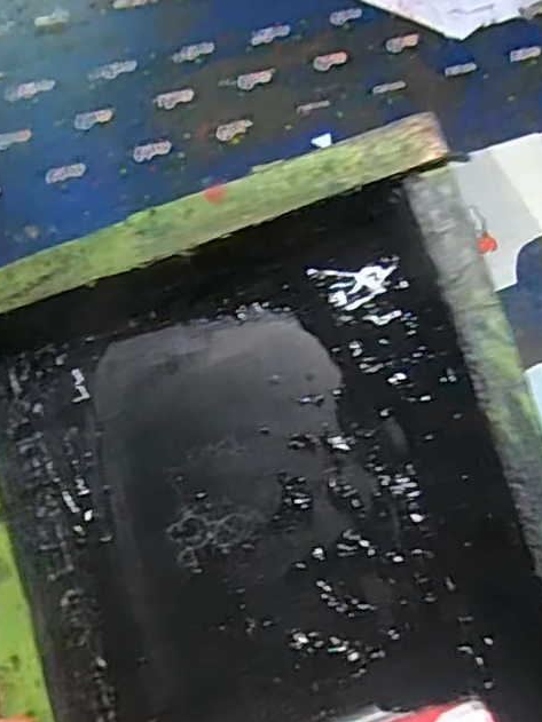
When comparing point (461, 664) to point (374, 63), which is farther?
point (374, 63)

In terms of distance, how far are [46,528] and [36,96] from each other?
486 mm

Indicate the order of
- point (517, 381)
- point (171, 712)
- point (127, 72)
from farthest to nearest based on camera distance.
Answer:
1. point (127, 72)
2. point (171, 712)
3. point (517, 381)

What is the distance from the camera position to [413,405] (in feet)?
0.989

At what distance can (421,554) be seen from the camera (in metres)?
0.297

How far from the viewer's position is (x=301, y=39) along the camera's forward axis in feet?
2.347

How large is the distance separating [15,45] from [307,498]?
1.920 ft

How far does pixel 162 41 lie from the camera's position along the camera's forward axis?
0.702 metres

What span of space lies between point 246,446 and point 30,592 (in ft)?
0.339

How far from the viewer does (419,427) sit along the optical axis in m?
0.301

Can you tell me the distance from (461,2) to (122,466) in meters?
0.641

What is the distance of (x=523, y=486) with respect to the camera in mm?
262

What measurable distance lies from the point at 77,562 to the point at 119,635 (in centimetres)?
3.6

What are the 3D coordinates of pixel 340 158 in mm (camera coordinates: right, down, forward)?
(26, -76, 275)

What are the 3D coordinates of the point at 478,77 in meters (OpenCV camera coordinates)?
(0.199, -0.272, 0.698)

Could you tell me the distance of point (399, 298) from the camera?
0.303 meters

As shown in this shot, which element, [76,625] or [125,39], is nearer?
[76,625]

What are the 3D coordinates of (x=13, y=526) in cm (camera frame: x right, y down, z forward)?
(-10.4, 6.7, 29.8)

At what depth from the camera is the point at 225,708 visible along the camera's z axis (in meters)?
0.303

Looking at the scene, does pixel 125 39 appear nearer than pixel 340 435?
No

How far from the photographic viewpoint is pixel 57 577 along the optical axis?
313 millimetres

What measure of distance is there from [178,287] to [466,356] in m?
0.127

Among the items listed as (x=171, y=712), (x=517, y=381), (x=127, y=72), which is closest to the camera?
(x=517, y=381)
